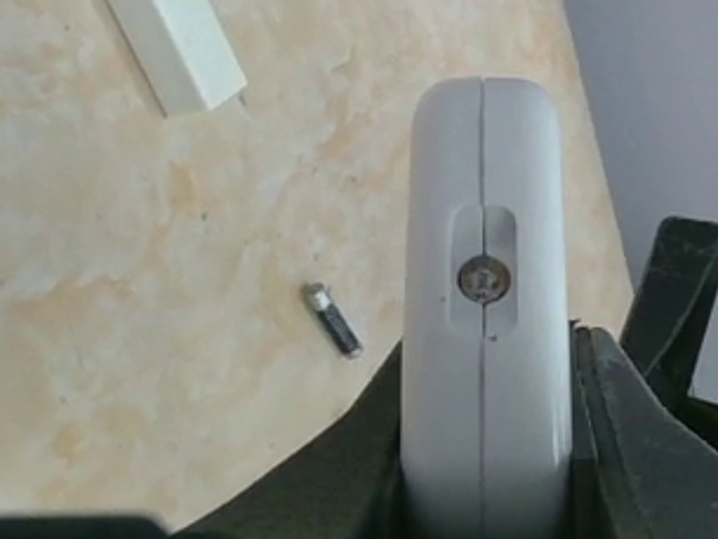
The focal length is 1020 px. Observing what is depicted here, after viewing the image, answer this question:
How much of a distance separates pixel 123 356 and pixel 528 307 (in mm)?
321

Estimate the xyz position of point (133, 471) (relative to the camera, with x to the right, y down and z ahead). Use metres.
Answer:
(-0.083, 0.075, 0.402)

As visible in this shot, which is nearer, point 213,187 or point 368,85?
point 213,187

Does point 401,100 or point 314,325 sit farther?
point 401,100

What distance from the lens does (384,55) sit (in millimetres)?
560

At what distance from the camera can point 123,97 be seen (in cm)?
41.4

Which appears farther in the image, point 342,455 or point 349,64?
point 349,64

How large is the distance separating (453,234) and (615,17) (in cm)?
74.3

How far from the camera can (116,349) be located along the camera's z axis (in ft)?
1.317

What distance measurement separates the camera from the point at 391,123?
1.835 feet

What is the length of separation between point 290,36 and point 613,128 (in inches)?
16.26

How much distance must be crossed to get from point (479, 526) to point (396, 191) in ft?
1.513

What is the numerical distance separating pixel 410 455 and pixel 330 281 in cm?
40.6

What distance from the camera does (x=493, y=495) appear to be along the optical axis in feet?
0.325

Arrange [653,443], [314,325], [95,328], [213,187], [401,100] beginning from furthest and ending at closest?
[401,100], [314,325], [213,187], [95,328], [653,443]

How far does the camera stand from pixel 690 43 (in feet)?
2.521

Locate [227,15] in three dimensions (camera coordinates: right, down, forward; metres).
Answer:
(-0.057, -0.114, 0.463)

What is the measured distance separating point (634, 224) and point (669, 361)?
0.608 metres

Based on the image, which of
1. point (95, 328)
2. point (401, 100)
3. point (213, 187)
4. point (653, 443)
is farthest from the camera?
point (401, 100)

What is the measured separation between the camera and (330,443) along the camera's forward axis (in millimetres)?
103

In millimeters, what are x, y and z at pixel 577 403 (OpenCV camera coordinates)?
(26, 16, 117)

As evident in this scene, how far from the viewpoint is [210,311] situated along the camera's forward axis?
0.441 meters

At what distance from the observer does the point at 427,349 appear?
102mm
